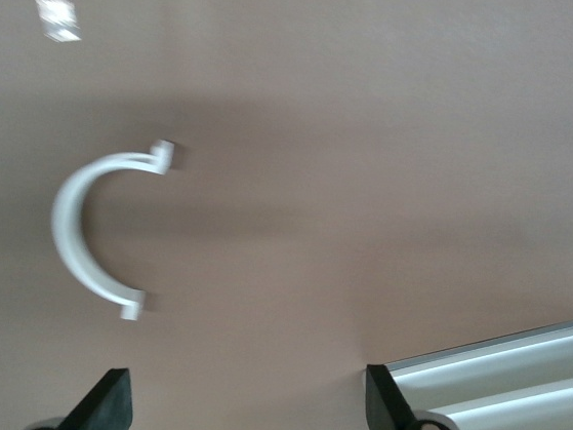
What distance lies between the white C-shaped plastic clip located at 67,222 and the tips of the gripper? 31.5 cm.
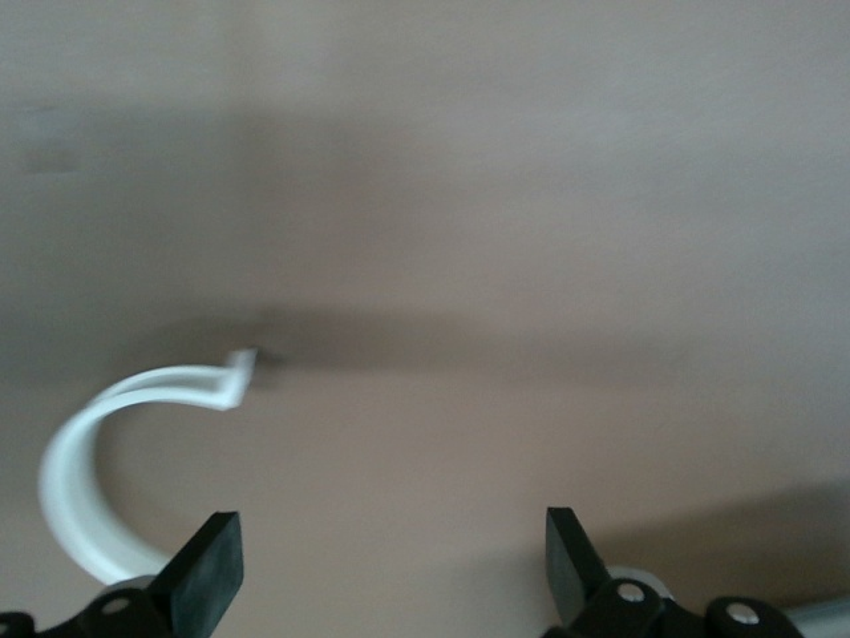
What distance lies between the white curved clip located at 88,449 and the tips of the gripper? 24.0 cm.
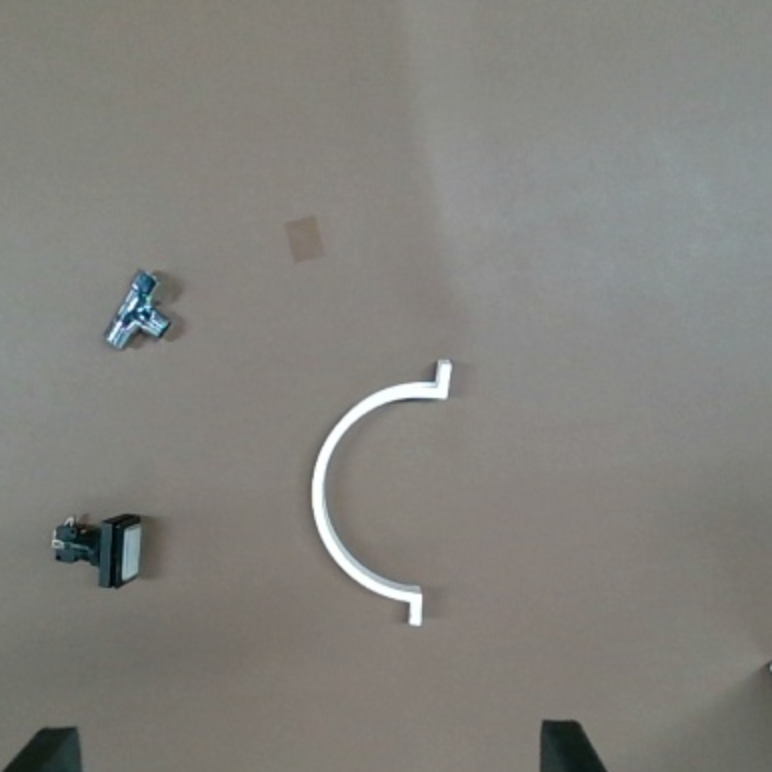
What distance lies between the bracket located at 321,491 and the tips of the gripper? 40.7 cm.
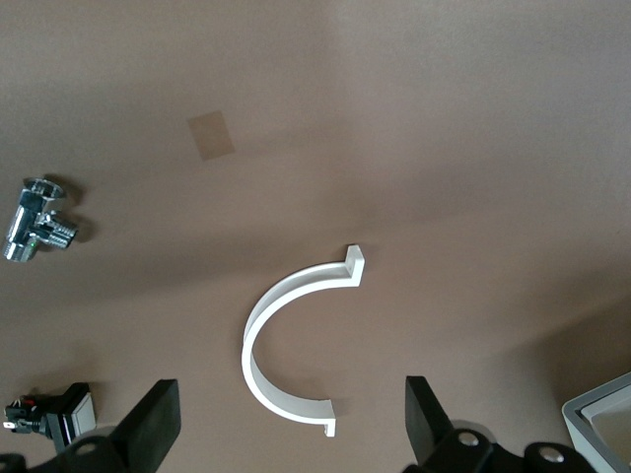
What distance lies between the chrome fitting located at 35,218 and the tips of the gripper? 21.1 cm.
